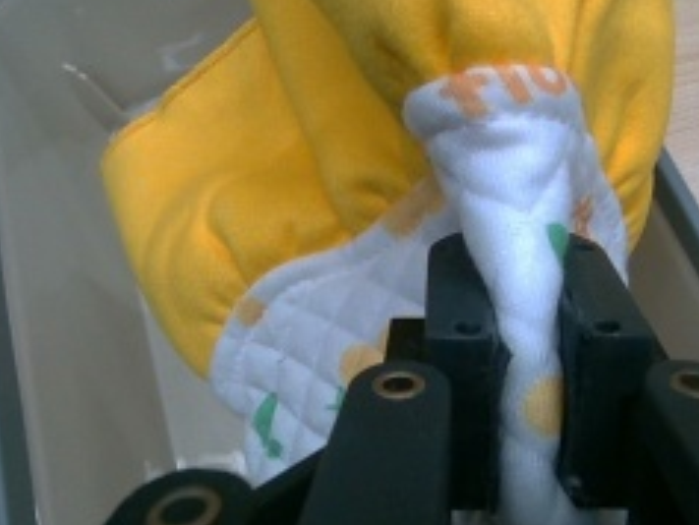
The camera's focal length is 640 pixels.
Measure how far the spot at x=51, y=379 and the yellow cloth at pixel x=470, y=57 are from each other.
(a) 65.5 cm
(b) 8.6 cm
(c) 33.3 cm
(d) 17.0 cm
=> (d)
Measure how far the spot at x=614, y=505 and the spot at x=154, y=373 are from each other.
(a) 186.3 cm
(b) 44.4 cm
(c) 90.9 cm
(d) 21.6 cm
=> (d)
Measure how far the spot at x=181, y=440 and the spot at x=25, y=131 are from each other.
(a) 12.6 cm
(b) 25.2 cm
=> (a)
